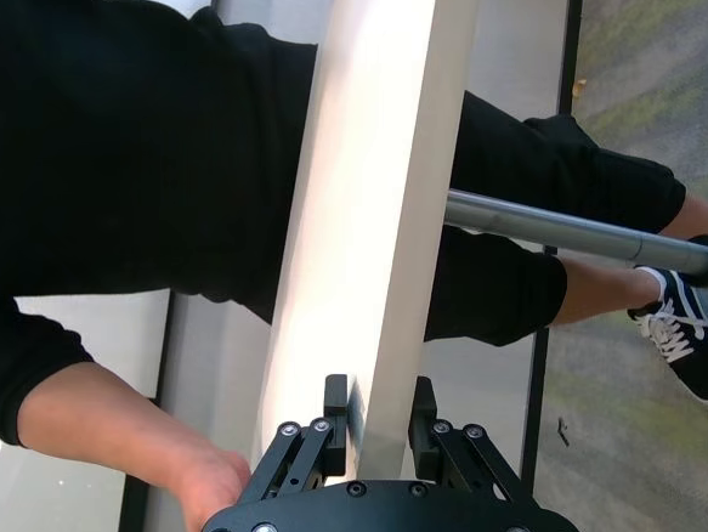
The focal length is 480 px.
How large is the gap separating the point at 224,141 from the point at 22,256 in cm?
21.4

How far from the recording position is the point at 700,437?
86.2cm

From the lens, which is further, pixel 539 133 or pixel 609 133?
pixel 609 133

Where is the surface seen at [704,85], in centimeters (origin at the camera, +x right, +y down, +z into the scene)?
(69.6, -35.8, 94.9)

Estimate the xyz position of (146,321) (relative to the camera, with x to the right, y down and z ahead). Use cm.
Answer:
(-47.2, 12.6, 107.3)

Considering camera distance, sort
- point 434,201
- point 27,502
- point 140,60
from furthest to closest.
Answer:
1. point 27,502
2. point 140,60
3. point 434,201

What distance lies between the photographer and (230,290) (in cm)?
57.4

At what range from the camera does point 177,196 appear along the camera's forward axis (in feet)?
1.517

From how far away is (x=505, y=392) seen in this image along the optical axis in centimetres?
130.6

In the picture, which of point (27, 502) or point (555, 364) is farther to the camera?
point (555, 364)

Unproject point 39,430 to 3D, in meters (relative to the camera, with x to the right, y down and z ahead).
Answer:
(-0.284, 0.149, 0.422)

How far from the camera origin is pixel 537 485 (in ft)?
4.182

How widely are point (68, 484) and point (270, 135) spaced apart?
3.217 ft

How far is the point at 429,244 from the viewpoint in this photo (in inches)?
6.65

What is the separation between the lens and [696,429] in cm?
86.9

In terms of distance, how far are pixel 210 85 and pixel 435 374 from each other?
38.65 inches

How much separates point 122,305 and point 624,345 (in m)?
1.126

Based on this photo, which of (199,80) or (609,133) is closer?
(199,80)

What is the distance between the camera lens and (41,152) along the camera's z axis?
1.295 ft

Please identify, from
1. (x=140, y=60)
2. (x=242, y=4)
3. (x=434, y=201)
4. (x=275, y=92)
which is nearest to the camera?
(x=434, y=201)

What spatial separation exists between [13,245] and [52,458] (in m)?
0.828

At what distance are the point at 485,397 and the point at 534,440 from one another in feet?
0.600

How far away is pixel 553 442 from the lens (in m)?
1.237
